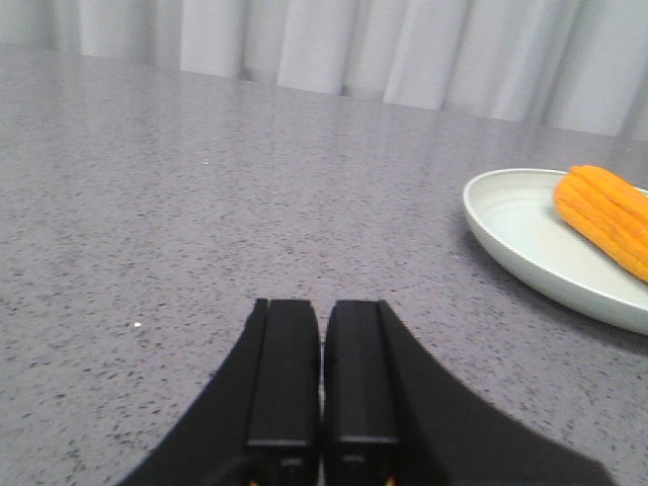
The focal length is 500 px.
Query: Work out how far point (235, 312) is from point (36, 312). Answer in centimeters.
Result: They're about 8.5 centimeters apart.
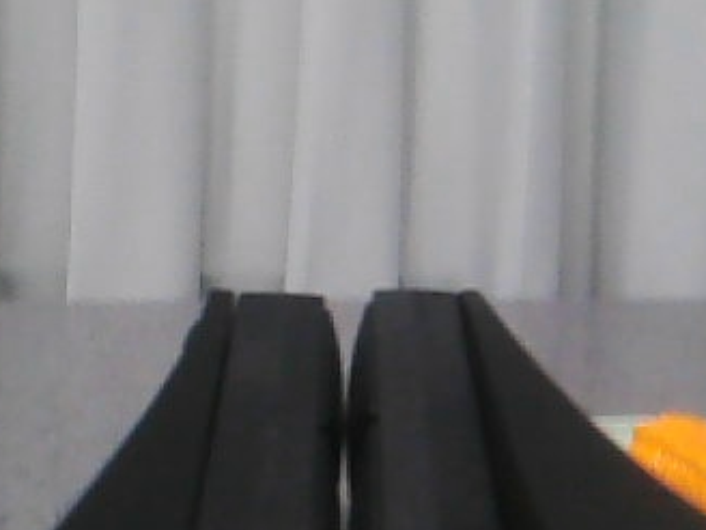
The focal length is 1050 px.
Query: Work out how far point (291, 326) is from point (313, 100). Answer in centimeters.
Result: They're about 61.4 centimeters apart.
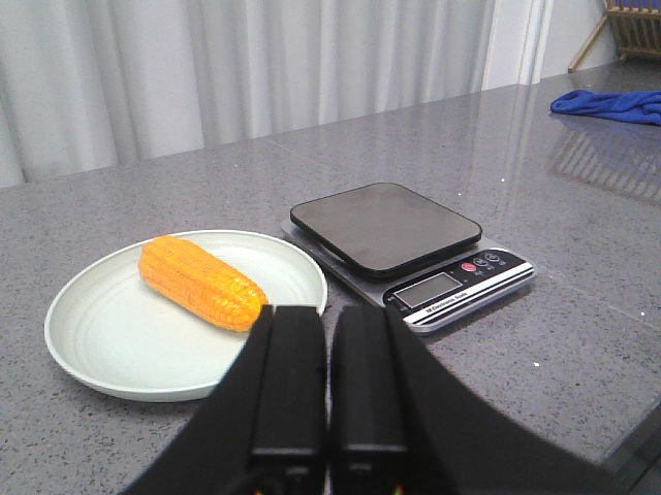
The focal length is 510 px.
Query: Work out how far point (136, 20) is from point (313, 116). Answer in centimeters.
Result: They're about 30.5 centimeters apart.
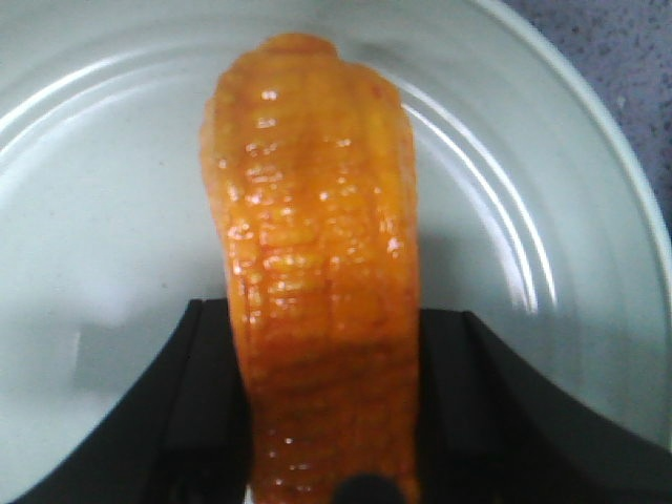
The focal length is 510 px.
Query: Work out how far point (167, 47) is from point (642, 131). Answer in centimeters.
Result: They're about 12.4 centimeters apart.
